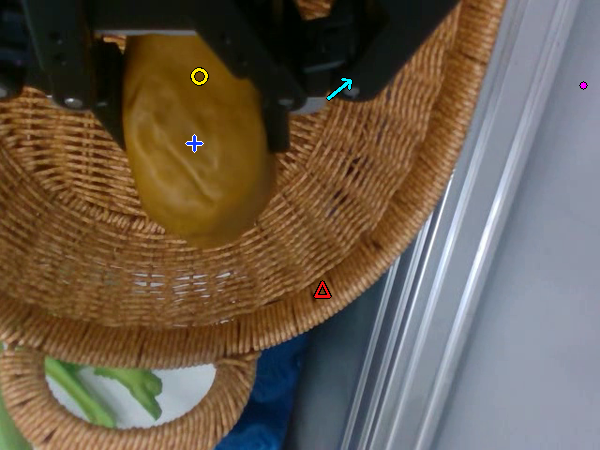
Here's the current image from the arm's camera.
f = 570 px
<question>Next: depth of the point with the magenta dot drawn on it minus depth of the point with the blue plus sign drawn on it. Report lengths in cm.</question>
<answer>20.6 cm</answer>
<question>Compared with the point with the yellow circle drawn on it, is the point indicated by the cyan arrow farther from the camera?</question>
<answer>No</answer>
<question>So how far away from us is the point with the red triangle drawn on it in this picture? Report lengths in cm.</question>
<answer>31.2 cm</answer>
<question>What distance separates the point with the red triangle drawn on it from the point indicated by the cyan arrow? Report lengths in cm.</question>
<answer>19.7 cm</answer>
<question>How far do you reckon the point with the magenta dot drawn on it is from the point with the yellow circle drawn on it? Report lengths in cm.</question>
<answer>29.4 cm</answer>
